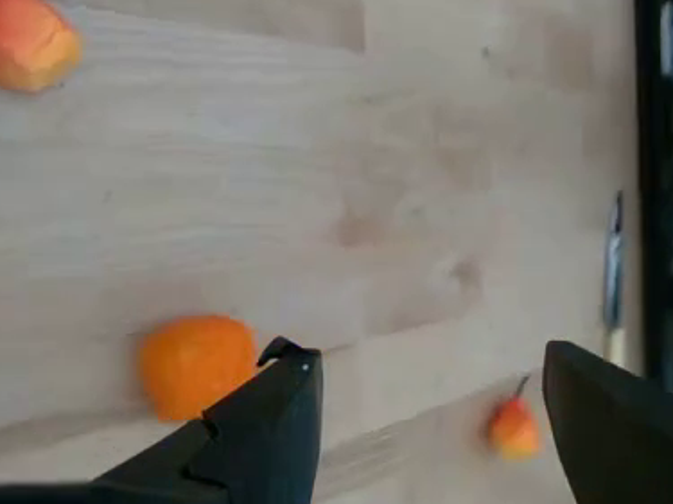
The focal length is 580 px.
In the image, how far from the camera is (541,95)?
373 mm

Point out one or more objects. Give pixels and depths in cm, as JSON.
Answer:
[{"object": "small round orange toy fruit", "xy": [198, 364], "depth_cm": 20.6}]

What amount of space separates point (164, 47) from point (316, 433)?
0.591 feet

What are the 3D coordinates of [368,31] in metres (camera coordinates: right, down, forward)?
(0.016, -0.108, 0.286)

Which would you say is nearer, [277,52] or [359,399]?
[277,52]

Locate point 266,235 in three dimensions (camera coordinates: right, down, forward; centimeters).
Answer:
(-3.0, -0.7, 25.5)

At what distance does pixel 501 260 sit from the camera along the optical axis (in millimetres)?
352

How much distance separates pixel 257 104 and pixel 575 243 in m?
0.259

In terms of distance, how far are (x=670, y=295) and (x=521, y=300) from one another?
17.7 cm

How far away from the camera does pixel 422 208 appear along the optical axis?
311mm

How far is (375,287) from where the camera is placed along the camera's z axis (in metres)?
0.293

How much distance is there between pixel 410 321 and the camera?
307mm

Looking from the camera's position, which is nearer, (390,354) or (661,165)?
(390,354)

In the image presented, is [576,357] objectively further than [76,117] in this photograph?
No

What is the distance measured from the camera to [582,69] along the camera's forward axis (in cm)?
40.3

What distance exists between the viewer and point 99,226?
0.215m

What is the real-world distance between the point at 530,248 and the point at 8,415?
0.296 meters

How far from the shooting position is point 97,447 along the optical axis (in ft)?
0.706
